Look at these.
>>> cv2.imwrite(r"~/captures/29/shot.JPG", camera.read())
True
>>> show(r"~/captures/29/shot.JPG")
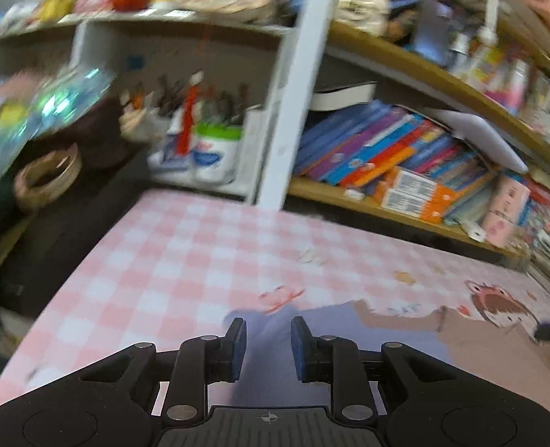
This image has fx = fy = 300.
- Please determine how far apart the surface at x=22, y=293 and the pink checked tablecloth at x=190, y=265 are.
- 17.5 cm.
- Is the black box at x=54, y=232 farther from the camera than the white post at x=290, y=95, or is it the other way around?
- The white post.
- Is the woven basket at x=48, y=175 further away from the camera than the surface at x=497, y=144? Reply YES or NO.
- NO.
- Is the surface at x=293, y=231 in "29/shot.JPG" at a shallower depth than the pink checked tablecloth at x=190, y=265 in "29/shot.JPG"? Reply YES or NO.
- NO.
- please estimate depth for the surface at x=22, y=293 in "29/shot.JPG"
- 18.6 cm.
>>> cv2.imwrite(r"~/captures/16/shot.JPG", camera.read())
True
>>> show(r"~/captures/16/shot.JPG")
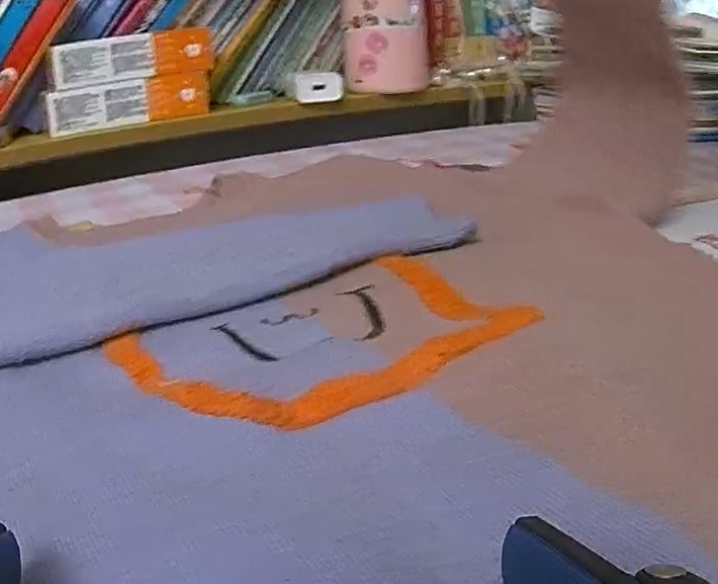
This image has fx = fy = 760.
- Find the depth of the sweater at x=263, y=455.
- 19.4 cm.
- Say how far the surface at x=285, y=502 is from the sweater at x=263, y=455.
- 2.2 cm.
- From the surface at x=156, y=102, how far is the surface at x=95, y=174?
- 8.5 cm.
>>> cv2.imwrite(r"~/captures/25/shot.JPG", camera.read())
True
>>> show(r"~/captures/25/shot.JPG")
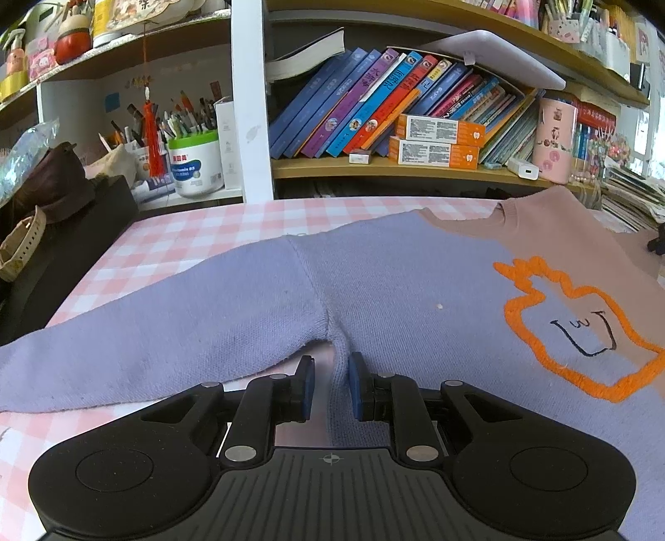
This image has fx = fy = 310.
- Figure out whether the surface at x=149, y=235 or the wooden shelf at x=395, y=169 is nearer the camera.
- The surface at x=149, y=235.
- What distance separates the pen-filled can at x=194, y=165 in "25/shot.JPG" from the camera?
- 42.6 cm.
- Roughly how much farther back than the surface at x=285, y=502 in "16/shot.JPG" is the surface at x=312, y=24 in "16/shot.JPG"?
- 57.8 cm.
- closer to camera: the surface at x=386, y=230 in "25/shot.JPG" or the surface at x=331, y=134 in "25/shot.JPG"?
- The surface at x=386, y=230 in "25/shot.JPG".
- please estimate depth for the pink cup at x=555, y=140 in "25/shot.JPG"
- 42.1 cm.
